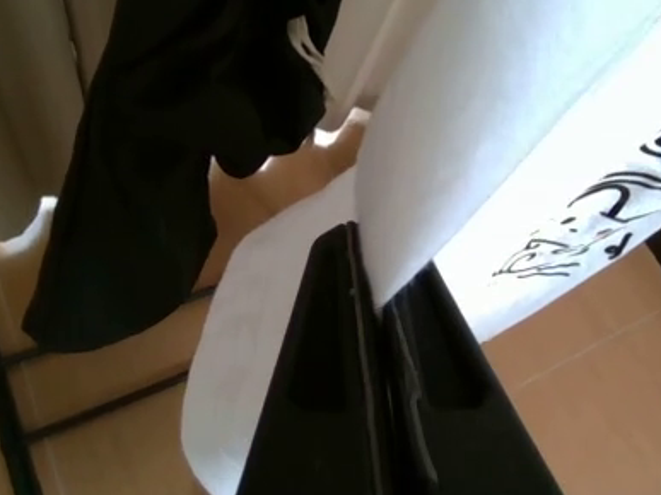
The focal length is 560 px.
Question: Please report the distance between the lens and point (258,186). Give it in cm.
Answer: 136.0

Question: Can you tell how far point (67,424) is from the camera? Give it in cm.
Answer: 105.5

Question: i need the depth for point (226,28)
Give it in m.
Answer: 0.285

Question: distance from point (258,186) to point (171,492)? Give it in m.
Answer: 0.704

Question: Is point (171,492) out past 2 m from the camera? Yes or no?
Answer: no

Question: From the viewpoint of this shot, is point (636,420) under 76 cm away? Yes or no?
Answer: no

